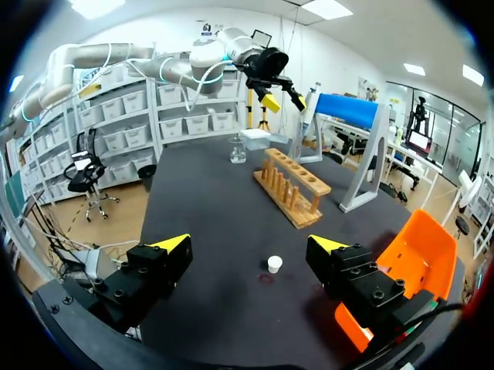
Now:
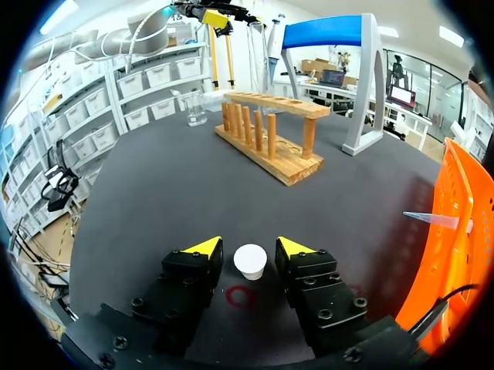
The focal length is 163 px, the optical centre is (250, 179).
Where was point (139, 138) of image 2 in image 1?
[183, 159]
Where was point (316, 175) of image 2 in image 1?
[315, 224]
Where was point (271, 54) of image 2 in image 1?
[305, 120]
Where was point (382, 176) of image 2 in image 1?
[360, 230]
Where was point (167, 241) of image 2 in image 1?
[227, 250]
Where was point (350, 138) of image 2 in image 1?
[346, 200]
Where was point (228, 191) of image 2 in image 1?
[263, 226]
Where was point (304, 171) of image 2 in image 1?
[308, 222]
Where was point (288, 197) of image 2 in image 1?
[296, 236]
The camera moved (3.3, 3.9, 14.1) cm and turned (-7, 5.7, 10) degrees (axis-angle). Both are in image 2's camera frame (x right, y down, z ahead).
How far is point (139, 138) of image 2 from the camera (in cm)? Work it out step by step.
Same point in image 1: (183, 159)
Lens distortion: too large to triangulate
Depth by eye ≈ 43.5 cm
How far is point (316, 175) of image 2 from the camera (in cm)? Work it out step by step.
Same point in image 1: (315, 224)
Lens distortion: too large to triangulate
Depth by eye ≈ 19.9 cm
